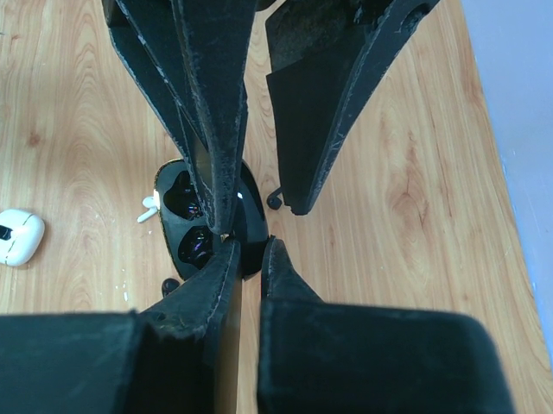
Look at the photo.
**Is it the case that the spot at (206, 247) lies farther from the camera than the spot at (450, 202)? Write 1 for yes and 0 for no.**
0

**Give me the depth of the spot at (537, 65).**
approx. 46.5 centimetres

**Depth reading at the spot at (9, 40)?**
approx. 41.2 centimetres

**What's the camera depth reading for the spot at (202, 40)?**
approx. 7.7 centimetres

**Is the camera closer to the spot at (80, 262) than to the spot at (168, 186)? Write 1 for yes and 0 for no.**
0

